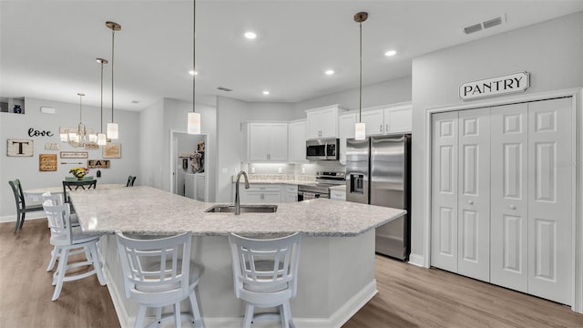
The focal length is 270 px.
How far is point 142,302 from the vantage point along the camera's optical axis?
5.60ft

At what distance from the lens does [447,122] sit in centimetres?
332

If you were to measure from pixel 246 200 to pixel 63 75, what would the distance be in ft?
12.6

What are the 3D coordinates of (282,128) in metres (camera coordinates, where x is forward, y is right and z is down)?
(6.06, -0.19, -0.79)

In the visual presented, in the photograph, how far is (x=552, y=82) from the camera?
8.59 ft

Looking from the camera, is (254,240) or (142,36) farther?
(142,36)

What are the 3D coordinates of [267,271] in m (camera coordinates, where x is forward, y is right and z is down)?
(1.93, -0.17, 0.77)

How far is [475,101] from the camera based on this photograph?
10.0ft

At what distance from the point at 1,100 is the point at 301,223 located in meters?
7.88

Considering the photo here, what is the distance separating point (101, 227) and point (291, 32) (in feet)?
8.29

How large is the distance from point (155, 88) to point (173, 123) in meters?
1.10

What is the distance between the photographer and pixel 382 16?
2621 mm

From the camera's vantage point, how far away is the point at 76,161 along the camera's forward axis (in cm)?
671

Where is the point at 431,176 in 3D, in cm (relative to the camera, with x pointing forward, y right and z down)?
(347, 179, 16)

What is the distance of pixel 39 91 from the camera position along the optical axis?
5.53 meters

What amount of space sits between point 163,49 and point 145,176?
474 centimetres

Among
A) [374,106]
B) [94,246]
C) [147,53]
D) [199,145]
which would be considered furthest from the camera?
[199,145]

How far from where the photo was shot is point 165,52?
11.4 feet

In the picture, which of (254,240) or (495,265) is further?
(495,265)

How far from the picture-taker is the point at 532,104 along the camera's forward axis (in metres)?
2.74

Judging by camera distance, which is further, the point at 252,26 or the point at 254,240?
the point at 252,26

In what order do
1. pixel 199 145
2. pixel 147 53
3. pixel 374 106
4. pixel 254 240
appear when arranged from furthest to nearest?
1. pixel 199 145
2. pixel 374 106
3. pixel 147 53
4. pixel 254 240

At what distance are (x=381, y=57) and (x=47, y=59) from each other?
181 inches
